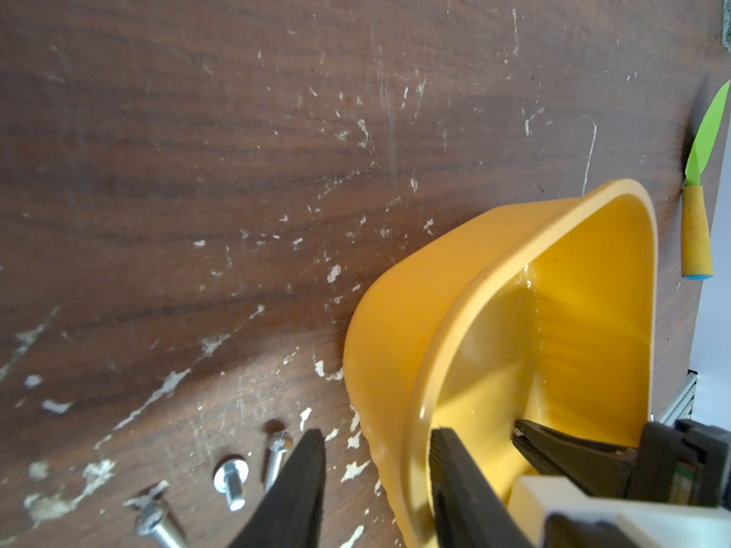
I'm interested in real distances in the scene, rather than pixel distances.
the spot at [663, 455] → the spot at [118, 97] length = 9.4 inches
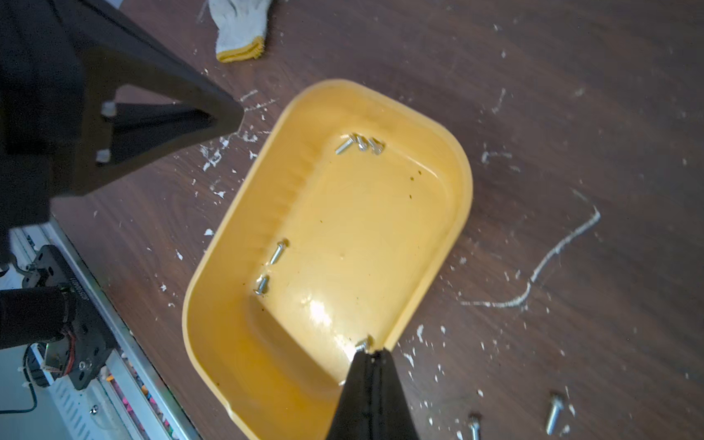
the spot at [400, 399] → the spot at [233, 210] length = 8.1 inches
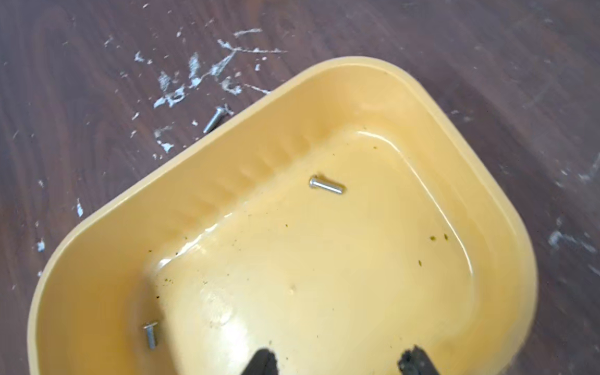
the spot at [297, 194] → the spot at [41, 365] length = 6.5 inches
